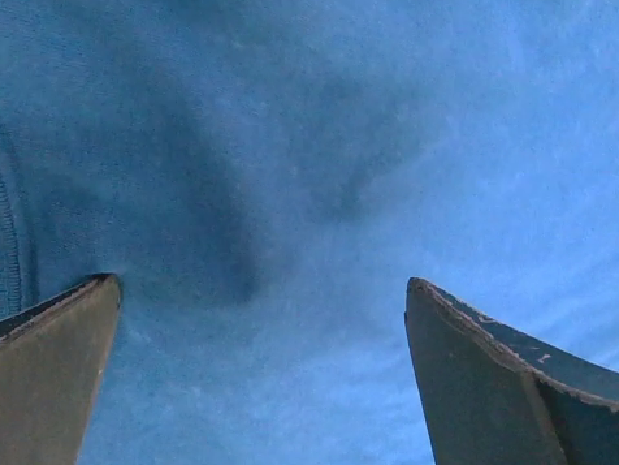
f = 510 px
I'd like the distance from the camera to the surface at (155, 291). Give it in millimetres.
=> 149 millimetres
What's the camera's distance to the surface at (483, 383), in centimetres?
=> 9.4 centimetres
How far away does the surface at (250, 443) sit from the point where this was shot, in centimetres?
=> 19.7 centimetres
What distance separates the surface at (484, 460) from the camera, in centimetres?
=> 9.4 centimetres
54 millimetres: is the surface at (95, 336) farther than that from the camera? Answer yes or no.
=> Yes
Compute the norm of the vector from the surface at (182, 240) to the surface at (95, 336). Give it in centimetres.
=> 3.5 centimetres
